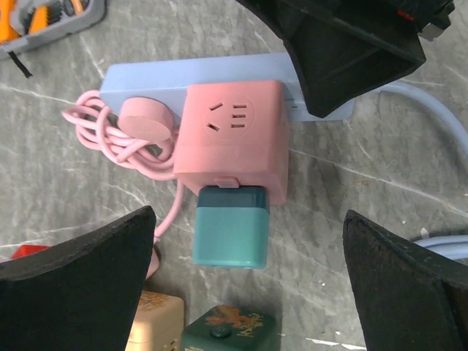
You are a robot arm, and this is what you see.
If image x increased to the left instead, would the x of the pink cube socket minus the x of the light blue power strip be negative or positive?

negative

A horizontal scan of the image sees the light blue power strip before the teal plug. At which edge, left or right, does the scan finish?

right

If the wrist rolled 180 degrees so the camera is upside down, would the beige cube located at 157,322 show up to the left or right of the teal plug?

right

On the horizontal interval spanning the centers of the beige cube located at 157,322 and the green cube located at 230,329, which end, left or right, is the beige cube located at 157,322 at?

left

